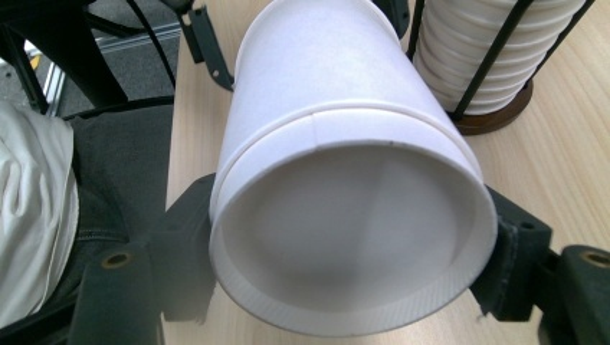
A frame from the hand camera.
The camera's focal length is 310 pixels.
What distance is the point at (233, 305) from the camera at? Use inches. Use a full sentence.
Relative to the camera, the point at (233, 305) sits at a depth of 8.6 in.

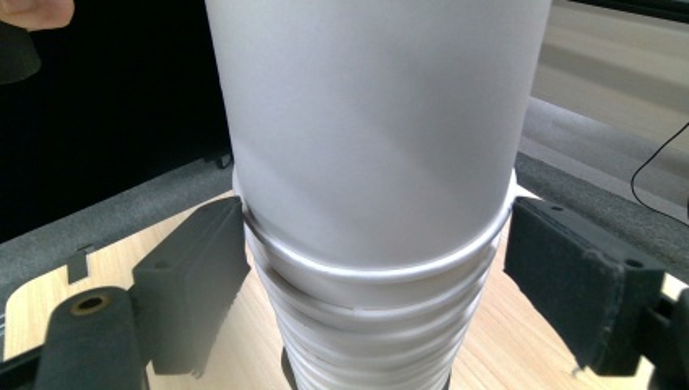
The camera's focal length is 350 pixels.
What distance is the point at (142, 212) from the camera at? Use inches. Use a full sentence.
Relative to the camera, the point at (142, 212) sits at a depth of 53.6 in.

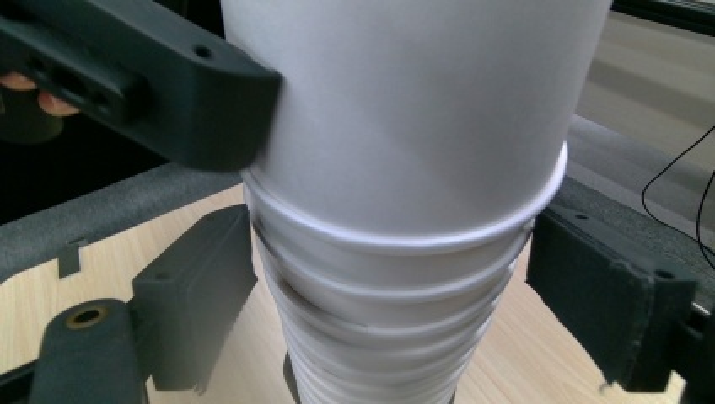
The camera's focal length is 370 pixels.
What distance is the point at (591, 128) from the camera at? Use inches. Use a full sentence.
Relative to the camera, the point at (591, 128) sits at a depth of 65.5 in.

